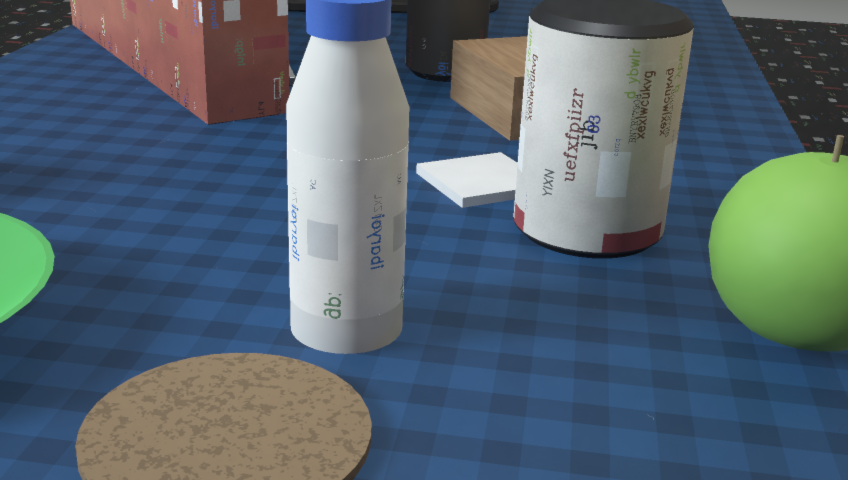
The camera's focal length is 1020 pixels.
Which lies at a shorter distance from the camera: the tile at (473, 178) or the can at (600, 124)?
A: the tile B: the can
B
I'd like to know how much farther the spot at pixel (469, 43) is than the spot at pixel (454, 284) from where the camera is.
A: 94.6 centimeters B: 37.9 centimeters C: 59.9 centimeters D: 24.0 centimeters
D
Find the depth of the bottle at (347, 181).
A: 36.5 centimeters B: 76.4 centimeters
A
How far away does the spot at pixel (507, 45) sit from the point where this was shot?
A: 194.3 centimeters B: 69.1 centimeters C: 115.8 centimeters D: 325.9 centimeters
B
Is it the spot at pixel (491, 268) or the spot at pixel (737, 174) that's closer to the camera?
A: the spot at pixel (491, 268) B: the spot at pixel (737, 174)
A
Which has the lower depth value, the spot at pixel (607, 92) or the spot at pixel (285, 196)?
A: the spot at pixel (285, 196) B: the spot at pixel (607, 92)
B
